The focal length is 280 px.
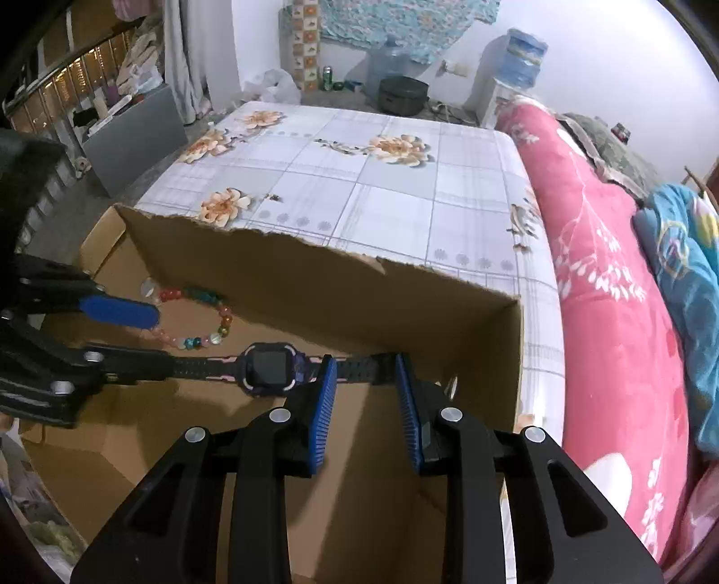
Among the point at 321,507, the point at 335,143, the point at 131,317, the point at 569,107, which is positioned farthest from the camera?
the point at 569,107

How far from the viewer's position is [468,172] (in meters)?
0.351

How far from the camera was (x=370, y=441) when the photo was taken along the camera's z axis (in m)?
0.186

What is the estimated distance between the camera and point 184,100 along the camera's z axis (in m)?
1.057

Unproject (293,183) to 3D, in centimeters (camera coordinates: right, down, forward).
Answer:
(-9.5, -14.2, 32.1)

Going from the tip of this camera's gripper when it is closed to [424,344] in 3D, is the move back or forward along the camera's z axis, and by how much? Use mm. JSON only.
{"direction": "forward", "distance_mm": 54}

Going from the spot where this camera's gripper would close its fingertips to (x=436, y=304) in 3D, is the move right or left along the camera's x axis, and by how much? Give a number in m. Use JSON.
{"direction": "right", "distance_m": 0.035}

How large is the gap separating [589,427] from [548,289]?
150 millimetres

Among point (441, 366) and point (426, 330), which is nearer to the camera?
point (426, 330)

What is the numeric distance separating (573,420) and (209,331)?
0.339 meters

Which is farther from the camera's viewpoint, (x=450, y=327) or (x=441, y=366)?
(x=441, y=366)

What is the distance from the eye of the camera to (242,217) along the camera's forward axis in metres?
0.292

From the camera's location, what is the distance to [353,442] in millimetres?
185

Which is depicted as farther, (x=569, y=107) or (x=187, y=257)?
(x=569, y=107)

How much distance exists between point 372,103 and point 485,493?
1.884 meters

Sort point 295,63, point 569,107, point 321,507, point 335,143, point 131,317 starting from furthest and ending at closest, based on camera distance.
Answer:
1. point 295,63
2. point 569,107
3. point 335,143
4. point 321,507
5. point 131,317

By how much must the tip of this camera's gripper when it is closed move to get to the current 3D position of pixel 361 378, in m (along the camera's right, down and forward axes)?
(-0.006, 0.027, 0.078)

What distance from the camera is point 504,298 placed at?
126 millimetres

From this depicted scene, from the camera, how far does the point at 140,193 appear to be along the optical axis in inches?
37.66

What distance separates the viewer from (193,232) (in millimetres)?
150

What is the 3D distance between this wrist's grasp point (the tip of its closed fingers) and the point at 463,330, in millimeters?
63

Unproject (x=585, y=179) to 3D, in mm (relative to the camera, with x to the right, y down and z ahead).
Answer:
(372, -201, 334)

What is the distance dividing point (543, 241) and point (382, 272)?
0.861 ft

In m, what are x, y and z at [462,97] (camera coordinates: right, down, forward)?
(0.621, -1.318, 1.412)

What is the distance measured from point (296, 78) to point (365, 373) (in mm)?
1940

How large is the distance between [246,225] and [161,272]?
112mm

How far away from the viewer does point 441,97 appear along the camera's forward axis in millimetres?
1457
